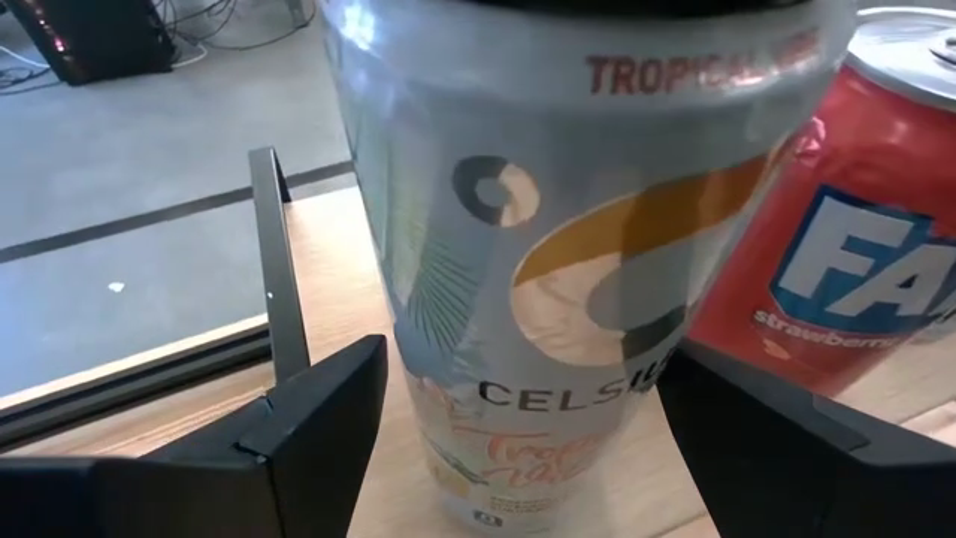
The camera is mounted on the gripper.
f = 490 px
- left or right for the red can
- Right.
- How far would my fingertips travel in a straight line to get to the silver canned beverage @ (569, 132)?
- About 7 cm.
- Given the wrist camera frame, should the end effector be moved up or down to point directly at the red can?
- Up.
